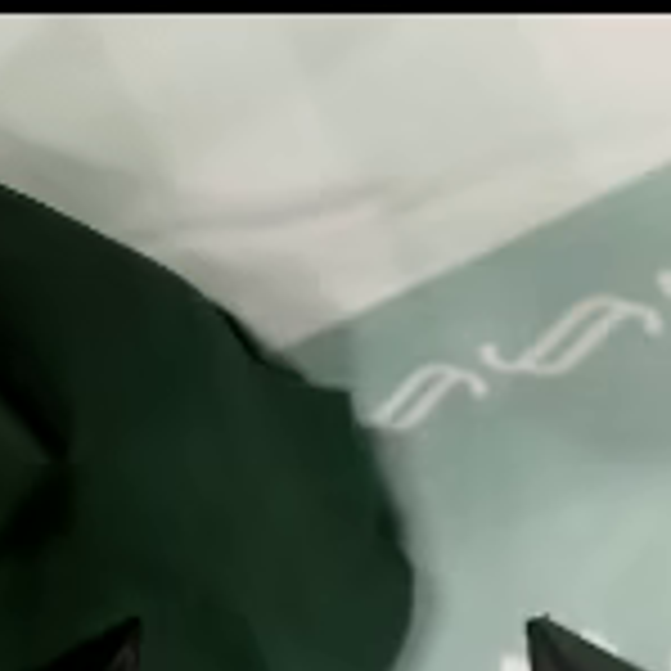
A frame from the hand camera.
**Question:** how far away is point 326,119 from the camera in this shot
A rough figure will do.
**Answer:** 19cm

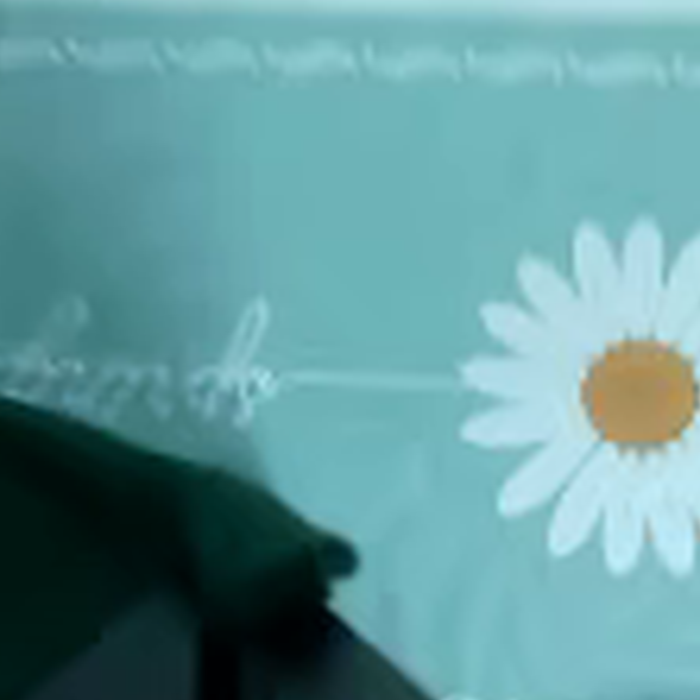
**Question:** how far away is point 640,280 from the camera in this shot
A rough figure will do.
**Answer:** 52cm

